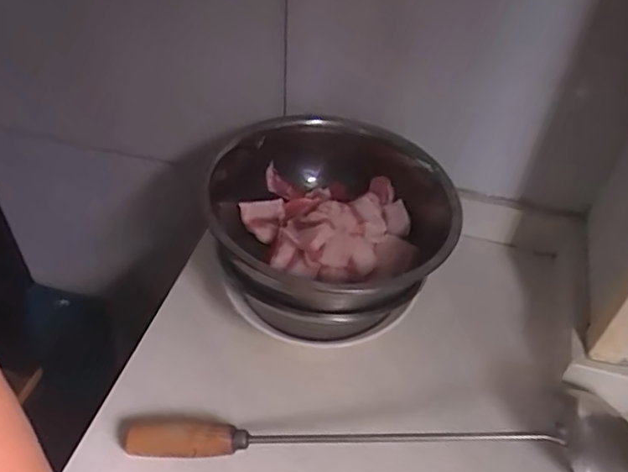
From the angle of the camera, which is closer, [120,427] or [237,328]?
[120,427]

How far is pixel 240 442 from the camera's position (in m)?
0.458

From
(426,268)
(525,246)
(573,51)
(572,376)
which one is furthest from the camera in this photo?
(573,51)

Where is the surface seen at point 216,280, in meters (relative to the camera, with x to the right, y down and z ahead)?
(-0.101, 0.046, 0.604)

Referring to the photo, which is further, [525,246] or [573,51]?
[573,51]

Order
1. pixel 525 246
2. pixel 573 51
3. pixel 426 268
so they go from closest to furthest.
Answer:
pixel 426 268, pixel 525 246, pixel 573 51

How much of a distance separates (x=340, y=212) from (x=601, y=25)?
0.572m

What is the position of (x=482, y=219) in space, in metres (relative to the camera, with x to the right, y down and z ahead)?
(0.193, -0.018, 0.680)

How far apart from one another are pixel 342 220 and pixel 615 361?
27.0cm

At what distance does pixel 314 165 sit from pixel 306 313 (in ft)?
0.616

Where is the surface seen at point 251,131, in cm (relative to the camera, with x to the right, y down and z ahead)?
(-6.4, -10.6, 60.4)

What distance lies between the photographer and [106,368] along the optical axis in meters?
0.868

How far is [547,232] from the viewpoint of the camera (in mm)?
670

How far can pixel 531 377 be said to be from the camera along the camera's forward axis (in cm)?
53.6

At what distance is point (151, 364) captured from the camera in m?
0.544

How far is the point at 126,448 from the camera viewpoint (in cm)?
47.4

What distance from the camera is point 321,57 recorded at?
0.679 metres

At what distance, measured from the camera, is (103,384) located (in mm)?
862

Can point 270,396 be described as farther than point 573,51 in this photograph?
No

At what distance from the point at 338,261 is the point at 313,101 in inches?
12.13

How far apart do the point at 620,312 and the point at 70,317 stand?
0.741m

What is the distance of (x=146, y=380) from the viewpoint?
0.530m

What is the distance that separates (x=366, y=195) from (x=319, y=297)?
15.2cm
